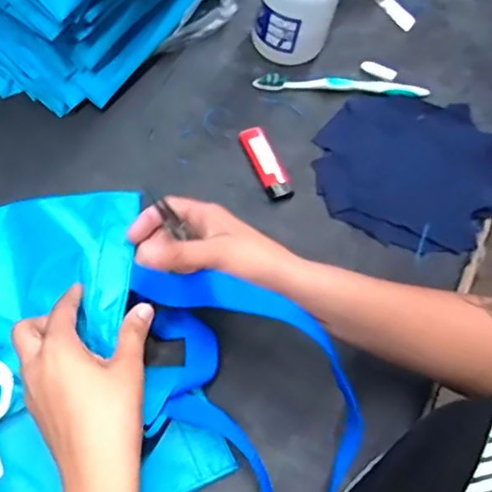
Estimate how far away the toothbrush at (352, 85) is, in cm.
57.6
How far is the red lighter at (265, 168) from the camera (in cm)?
53.1
